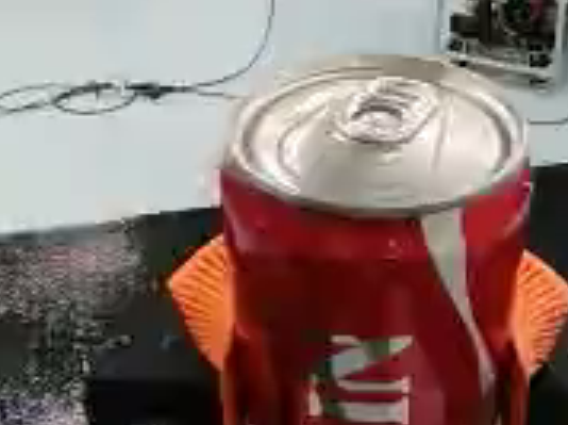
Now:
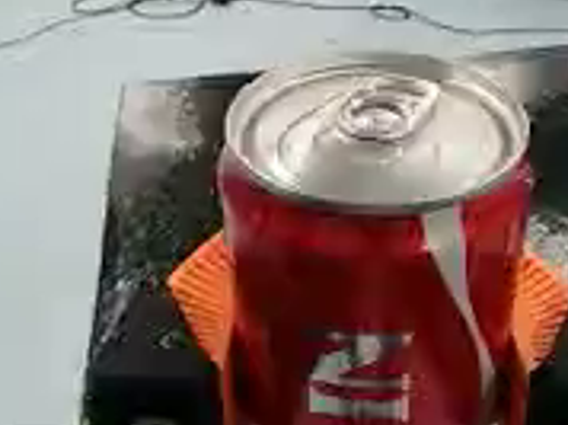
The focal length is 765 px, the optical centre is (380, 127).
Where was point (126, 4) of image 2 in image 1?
[51, 99]
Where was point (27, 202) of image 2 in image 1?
out of view
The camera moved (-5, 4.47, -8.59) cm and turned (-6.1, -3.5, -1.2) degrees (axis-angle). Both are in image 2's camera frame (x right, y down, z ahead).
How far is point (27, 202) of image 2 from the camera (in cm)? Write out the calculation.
In image 1: out of view, so can't triangulate
Estimated depth ≈ 169.9 cm
